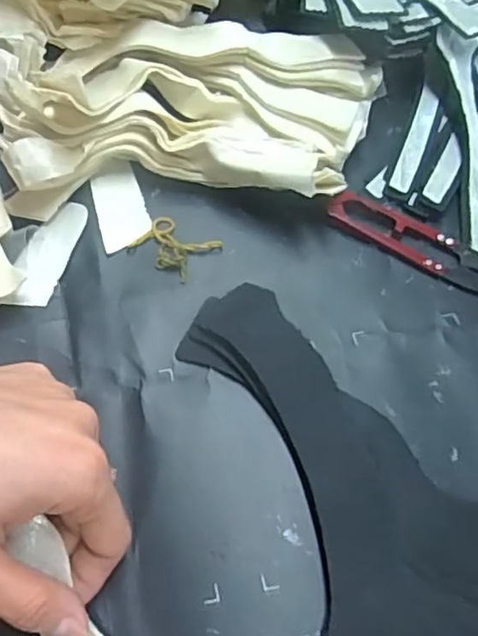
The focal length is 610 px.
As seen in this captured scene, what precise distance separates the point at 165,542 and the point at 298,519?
57 millimetres

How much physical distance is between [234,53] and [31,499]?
256 millimetres

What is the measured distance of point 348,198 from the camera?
332 millimetres

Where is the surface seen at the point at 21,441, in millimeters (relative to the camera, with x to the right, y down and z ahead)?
(-77, 43, 210)

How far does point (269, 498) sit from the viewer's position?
0.270 m

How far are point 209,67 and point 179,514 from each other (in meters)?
0.238

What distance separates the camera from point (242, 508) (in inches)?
10.53

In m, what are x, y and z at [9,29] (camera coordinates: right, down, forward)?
(-0.127, -0.161, 0.316)

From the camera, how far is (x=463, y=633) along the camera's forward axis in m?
0.247

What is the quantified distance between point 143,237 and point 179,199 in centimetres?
3.3

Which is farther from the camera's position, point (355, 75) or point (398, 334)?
point (355, 75)

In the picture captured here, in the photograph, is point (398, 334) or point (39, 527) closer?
point (39, 527)

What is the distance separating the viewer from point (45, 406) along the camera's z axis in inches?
9.02

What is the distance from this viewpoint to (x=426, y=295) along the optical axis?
32.0 cm

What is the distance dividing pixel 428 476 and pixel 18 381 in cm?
17.9

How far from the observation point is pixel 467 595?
25.5 cm

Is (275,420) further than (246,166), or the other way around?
(246,166)

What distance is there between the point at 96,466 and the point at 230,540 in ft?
0.245

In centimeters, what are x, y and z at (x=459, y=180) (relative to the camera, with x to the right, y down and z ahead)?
(11.8, -7.6, 34.1)

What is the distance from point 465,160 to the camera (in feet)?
1.136

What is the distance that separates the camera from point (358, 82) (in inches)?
13.71

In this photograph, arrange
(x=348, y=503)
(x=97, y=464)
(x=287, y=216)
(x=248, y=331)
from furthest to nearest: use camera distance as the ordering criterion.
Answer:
(x=287, y=216) → (x=248, y=331) → (x=348, y=503) → (x=97, y=464)

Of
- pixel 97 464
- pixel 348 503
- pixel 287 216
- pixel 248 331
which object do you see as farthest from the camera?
pixel 287 216
